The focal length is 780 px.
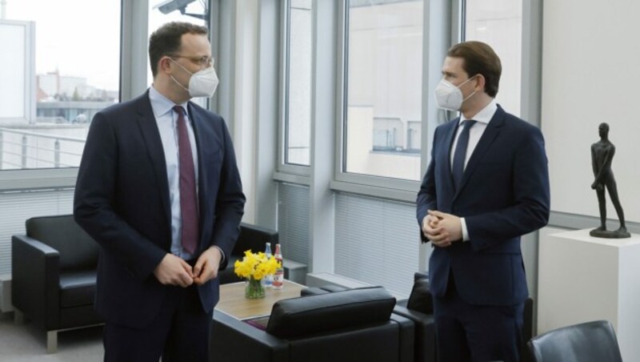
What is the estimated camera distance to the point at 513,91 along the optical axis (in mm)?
4750

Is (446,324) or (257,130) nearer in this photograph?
(446,324)

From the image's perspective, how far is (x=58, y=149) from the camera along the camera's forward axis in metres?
6.29

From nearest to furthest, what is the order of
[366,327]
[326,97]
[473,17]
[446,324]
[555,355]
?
[555,355]
[446,324]
[366,327]
[473,17]
[326,97]

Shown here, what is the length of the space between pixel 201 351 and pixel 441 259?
0.86m

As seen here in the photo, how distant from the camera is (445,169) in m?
2.67

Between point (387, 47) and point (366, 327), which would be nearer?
point (366, 327)

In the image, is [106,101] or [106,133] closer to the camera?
[106,133]

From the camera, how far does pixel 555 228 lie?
4273 mm

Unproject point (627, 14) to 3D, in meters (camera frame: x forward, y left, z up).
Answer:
(3.91, -1.55, 0.84)

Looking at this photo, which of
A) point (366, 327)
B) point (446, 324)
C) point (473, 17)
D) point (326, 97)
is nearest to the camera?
point (446, 324)

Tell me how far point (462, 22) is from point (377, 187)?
1362 mm

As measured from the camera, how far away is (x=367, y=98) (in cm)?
597

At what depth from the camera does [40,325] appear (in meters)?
5.12

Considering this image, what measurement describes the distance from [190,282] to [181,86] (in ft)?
2.01

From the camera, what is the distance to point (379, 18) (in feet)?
19.2

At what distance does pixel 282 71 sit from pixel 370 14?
1193 mm

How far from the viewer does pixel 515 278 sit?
8.42 ft

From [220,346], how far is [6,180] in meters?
3.11

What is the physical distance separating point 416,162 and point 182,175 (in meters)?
3.30

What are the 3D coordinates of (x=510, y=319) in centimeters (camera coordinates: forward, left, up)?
(255, -62, -46)

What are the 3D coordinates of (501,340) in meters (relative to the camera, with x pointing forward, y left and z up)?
(2.51, -0.59, -0.52)

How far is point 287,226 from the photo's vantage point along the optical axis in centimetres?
686
